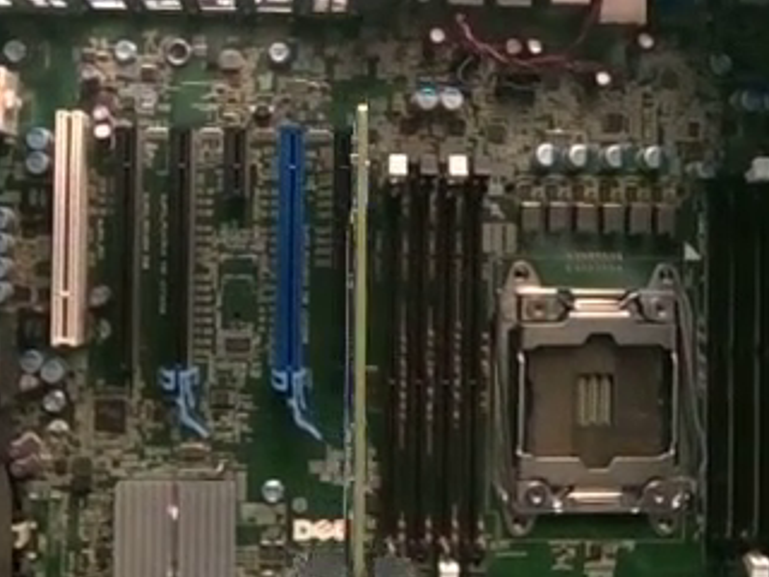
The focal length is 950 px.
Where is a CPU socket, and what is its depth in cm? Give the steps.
Pixel: (589, 385)
Opposite edges: (593, 292), (593, 513)
Span in pixels = 513 - 292 = 221 px
Real span ~ 8.3 cm
Depth = focal length * real span / span in pixels = 950 * 8.3 / 221 = 35.7 cm
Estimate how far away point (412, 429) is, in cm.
35.5
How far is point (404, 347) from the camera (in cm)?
35.7
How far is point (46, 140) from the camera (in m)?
0.351
